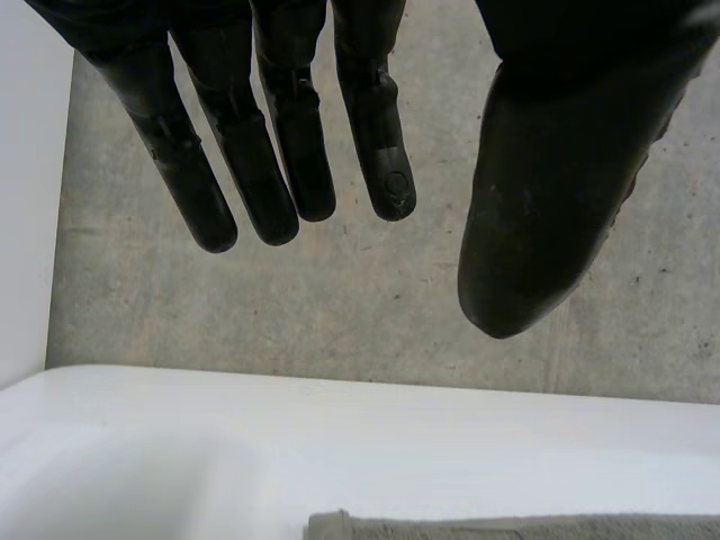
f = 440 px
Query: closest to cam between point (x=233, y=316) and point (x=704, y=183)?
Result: Point (x=233, y=316)
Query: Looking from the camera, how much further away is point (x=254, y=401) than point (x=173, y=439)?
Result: 0.086 meters
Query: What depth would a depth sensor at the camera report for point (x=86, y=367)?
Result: 0.439 meters
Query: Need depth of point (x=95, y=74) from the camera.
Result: 0.443 meters
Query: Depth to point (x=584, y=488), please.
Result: 0.319 meters
